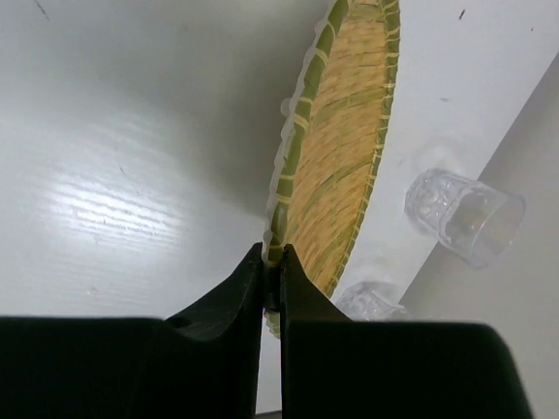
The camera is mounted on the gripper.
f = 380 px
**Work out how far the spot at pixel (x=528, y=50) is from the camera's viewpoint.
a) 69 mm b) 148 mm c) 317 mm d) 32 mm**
c) 317 mm

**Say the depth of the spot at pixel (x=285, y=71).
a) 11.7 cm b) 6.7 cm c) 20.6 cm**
c) 20.6 cm

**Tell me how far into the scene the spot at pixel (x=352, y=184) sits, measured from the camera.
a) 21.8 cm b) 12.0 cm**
a) 21.8 cm

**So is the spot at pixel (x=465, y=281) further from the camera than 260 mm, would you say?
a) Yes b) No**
a) Yes

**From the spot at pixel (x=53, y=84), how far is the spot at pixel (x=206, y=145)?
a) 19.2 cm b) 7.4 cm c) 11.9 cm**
b) 7.4 cm

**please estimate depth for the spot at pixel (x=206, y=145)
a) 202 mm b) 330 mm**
a) 202 mm

